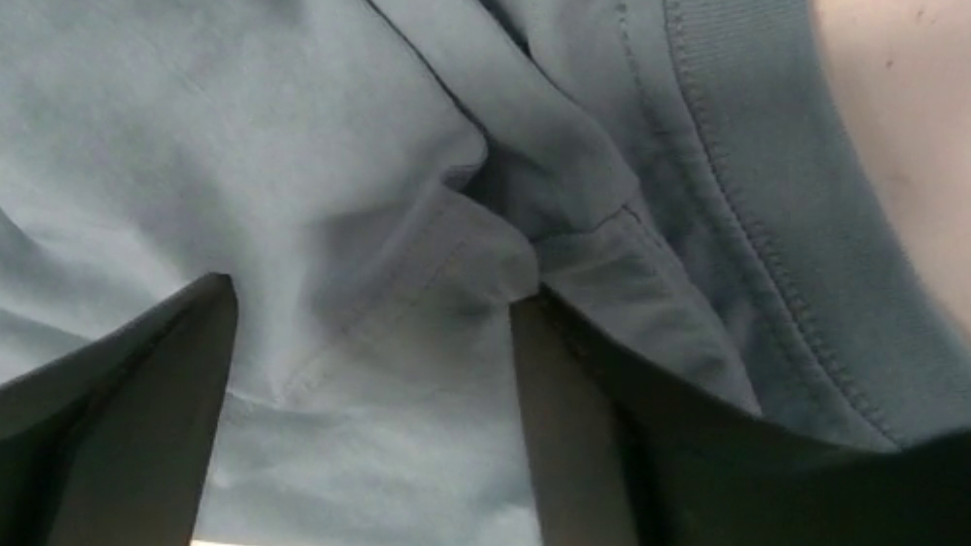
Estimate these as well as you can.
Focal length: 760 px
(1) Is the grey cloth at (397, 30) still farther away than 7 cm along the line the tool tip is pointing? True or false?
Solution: false
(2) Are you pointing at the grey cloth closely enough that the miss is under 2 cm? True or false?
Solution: false
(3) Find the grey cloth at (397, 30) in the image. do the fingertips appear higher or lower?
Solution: lower
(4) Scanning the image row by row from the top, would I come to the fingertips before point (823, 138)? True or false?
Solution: false
